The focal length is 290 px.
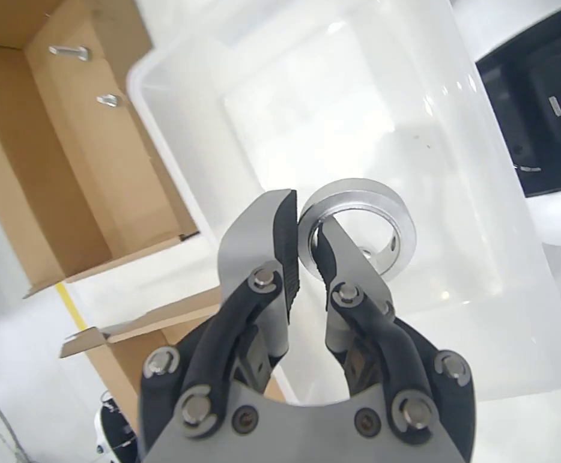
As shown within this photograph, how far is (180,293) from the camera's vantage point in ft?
1.285

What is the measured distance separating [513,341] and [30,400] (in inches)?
135.27

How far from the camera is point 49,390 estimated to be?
7.311 ft

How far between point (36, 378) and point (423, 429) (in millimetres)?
3094

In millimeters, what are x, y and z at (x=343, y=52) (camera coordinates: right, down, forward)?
(52, -150, 229)

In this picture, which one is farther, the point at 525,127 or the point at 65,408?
the point at 65,408

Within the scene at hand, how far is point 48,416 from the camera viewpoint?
7.803 feet

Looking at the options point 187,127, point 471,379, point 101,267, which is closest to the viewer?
point 471,379

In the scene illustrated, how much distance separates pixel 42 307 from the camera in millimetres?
1928

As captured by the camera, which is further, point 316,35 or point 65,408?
point 65,408

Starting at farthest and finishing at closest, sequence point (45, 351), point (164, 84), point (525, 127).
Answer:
1. point (45, 351)
2. point (525, 127)
3. point (164, 84)

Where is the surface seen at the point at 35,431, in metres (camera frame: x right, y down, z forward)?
(-2.206, 1.797, 2.600)

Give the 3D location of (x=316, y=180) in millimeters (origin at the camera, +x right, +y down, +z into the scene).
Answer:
(34, -49, 271)

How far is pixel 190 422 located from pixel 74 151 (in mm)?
441

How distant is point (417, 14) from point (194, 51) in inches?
6.63

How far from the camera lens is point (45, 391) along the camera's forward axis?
2.264m

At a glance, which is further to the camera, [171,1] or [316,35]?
[171,1]

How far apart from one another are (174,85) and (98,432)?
5.992ft

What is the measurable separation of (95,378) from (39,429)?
1.370 meters

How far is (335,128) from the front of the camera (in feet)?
0.821

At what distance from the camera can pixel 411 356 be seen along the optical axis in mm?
68

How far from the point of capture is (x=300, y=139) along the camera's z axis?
0.266m

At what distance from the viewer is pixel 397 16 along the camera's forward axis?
0.670 feet
